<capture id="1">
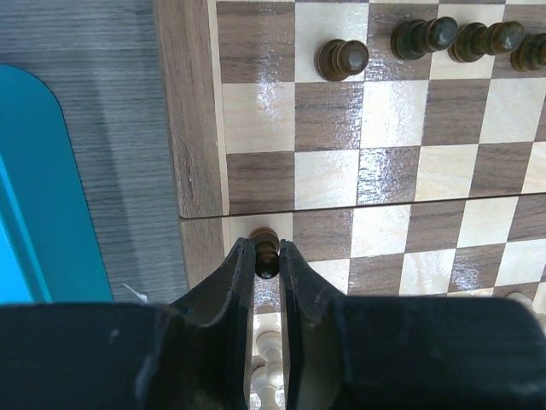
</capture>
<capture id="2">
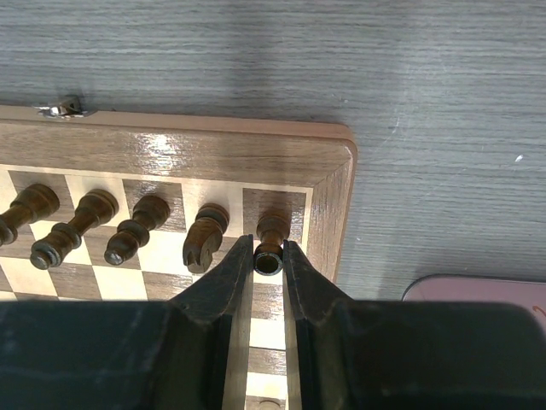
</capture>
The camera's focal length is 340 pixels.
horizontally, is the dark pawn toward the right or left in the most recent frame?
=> left
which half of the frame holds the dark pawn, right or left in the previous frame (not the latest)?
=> right
